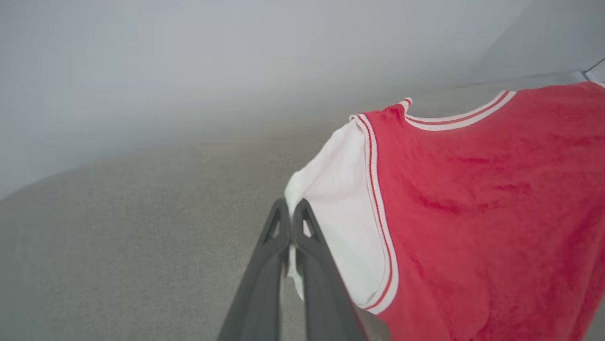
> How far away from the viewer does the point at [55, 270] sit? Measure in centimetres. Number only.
24.9
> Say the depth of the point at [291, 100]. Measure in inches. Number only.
18.7
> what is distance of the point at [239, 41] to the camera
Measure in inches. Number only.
12.9
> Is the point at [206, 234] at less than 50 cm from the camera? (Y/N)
Y
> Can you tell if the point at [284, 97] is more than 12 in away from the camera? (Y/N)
Y
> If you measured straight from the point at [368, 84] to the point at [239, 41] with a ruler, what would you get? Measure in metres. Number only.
0.289
